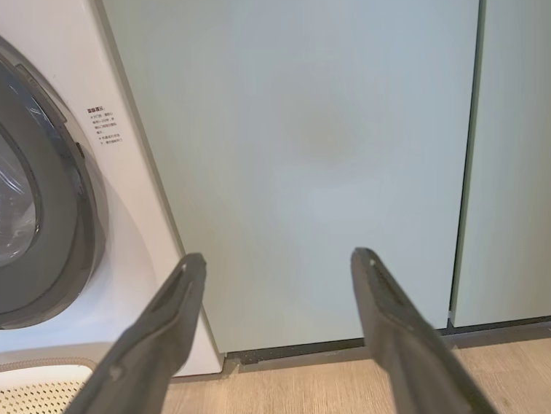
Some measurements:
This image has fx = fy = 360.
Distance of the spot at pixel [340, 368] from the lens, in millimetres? around 667 millimetres
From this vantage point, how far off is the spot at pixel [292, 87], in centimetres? around 42.3 centimetres
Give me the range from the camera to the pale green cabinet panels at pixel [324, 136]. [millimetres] around 451 millimetres
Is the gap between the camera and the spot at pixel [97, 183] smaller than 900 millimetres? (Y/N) Y
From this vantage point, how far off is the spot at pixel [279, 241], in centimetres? around 52.3 centimetres
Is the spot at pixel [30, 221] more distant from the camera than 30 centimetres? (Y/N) Y
